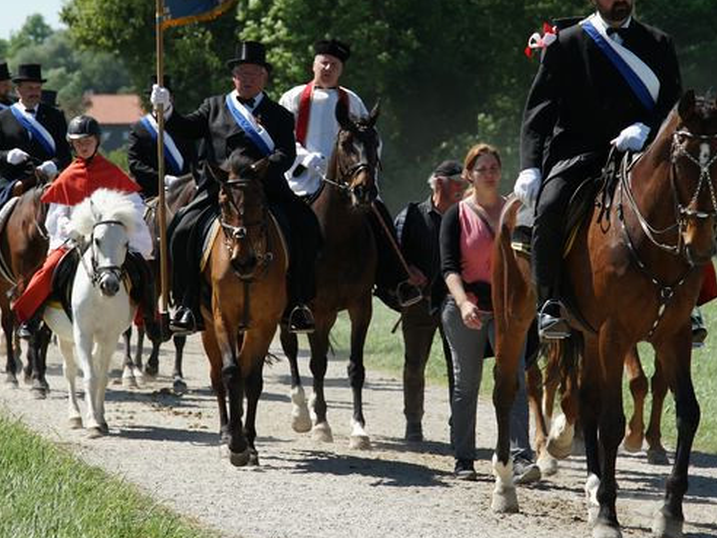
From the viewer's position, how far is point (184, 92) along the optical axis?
4947 cm

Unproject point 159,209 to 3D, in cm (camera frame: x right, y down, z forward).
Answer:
(-180, -54, 1394)

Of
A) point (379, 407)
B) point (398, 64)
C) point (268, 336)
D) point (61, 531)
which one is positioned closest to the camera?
point (61, 531)

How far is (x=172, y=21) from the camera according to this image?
1515 centimetres

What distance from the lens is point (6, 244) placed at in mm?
16397

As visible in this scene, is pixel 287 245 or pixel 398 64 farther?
pixel 398 64

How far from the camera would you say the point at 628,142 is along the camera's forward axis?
30.3 feet

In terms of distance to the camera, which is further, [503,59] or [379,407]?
[503,59]

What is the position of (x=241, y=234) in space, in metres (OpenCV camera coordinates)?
(-0.88, -0.26, 11.58)

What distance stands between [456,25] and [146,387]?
28769mm

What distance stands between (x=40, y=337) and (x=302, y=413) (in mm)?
3767

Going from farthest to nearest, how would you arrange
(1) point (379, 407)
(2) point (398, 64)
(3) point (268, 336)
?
(2) point (398, 64) → (1) point (379, 407) → (3) point (268, 336)

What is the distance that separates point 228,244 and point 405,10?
33382 mm

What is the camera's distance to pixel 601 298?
9326 mm

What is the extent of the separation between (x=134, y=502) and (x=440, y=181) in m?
4.27

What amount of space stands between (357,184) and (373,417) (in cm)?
305

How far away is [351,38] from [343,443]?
3101cm

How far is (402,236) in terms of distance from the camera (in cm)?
1355

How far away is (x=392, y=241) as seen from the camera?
13.3 meters

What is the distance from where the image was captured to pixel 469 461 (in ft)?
37.9

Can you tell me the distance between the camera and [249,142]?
12.7 metres

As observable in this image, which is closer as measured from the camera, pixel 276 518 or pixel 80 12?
pixel 276 518

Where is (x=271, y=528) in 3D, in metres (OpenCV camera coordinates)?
(-0.53, 1.58, 9.51)
